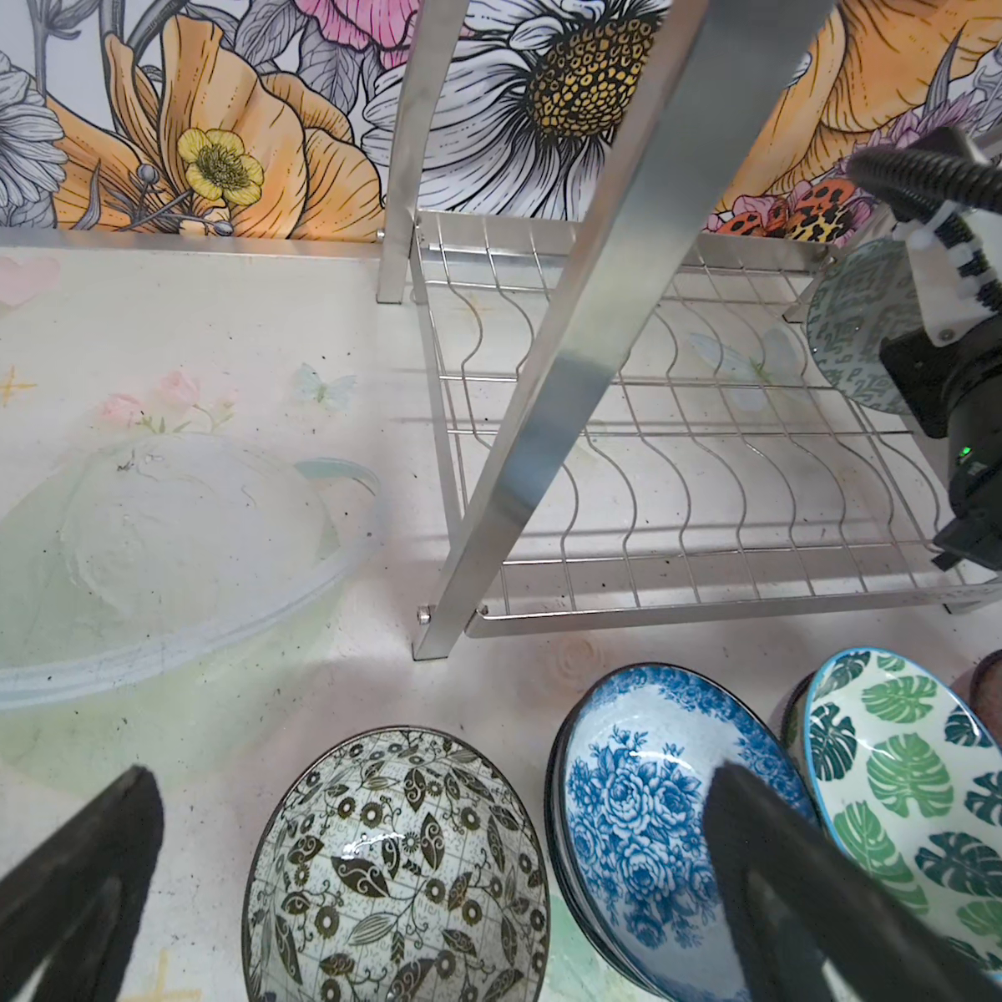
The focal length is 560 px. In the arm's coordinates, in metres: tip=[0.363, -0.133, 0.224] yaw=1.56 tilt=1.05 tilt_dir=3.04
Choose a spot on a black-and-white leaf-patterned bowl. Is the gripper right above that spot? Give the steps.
Black-and-white leaf-patterned bowl: at (399, 906)
Where the gripper would land: (362, 853)
Gap right in the picture ≈ 0.018 m
Gap up in the picture ≈ -0.019 m
Picture right, in the arm's axes = (cos(yaw), sin(yaw)) = (cos(1.56), sin(1.56)) = (0.011, 1.000)
Picture up, in the arm's axes = (-sin(yaw), cos(yaw)) = (-1.000, 0.011)
Move = gap right · picture right + gap up · picture up = 0.018 · (0.011, 1.000) + (-0.019) · (-1.000, 0.011) = (0.019, 0.018) m
New position = tip + move = (0.363, -0.133) + (0.019, 0.018) = (0.382, -0.115) m
Distance to move = √(0.019² + 0.018²) = 0.026 m
Lined up (within 0.02 m)? 0.026 ≥ 0.02, so no
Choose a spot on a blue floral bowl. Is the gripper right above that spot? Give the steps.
Blue floral bowl: at (655, 728)
Where the gripper would land: (362, 853)
Gap right in the picture ≈ 0.140 m
Gap up in the picture ≈ 0.049 m
Picture right, in the arm's axes = (cos(yaw), sin(yaw)) = (cos(1.56), sin(1.56)) = (0.011, 1.000)
Picture up, in the arm's axes = (-sin(yaw), cos(yaw)) = (-1.000, 0.011)
Move = gap right · picture right + gap up · picture up = 0.140 · (0.011, 1.000) + 0.049 · (-1.000, 0.011) = (-0.047, 0.141) m
New position = tip + move = (0.363, -0.133) + (-0.047, 0.141) = (0.316, 0.008) m
Distance to move = √((-0.047)² + 0.141²) = 0.149 m
Lined up (within 0.02 m)? 0.149 ≥ 0.02, so no
